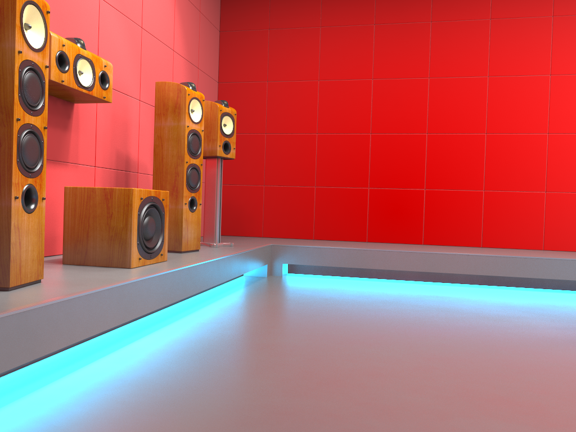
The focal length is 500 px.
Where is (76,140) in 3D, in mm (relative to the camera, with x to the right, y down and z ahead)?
(-1179, -422, 2784)

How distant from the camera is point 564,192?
167 inches

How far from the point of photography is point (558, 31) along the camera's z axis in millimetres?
4241

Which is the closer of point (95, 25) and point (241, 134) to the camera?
point (95, 25)

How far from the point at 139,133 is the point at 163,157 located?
538 mm

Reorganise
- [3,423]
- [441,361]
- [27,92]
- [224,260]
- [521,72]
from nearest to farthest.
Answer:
[3,423] → [27,92] → [441,361] → [224,260] → [521,72]

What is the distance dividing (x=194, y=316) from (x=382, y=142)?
2774mm

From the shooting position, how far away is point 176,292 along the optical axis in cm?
227

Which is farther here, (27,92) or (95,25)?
(95,25)

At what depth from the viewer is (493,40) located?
14.3ft

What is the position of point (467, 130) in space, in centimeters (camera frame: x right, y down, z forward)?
(158, -75, 441)

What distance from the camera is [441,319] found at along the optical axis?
2.56 metres

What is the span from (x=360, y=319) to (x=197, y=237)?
121 cm

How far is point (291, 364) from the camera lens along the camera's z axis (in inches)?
68.5

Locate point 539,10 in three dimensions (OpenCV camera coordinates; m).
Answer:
(2.15, -1.76, 4.27)

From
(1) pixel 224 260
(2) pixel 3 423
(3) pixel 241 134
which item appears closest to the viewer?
(2) pixel 3 423

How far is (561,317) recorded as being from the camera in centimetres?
269

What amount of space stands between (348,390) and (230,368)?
0.41m

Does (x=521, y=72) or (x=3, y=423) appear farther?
(x=521, y=72)

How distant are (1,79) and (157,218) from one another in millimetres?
1024

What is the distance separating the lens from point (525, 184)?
14.1 feet

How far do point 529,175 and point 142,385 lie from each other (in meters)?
3.87

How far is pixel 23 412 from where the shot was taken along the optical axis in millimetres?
1277
